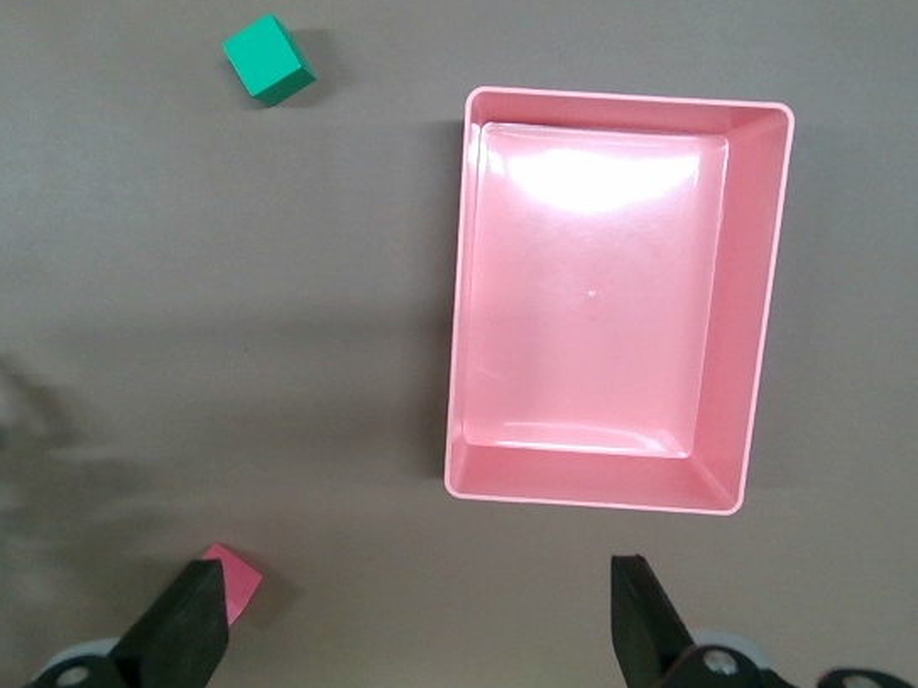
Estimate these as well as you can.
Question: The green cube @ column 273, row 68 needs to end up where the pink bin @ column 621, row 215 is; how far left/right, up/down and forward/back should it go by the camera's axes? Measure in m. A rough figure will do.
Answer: 0.30 to the right, then 0.11 down, then 0.06 forward

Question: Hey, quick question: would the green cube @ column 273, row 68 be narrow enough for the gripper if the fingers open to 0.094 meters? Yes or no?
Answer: Yes.

